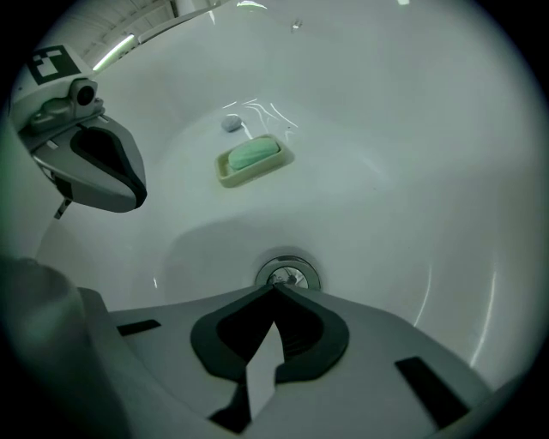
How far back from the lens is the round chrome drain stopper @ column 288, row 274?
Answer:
The depth is 14.1 cm.
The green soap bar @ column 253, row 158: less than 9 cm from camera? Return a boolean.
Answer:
false
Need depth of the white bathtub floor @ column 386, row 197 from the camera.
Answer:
Close to 14.8 cm.
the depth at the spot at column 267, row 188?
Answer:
That's 20.1 cm.
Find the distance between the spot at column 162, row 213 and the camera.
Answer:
About 23.7 cm.
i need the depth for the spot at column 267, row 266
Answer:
I'd estimate 15.1 cm.
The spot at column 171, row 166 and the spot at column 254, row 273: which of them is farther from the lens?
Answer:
The spot at column 171, row 166.
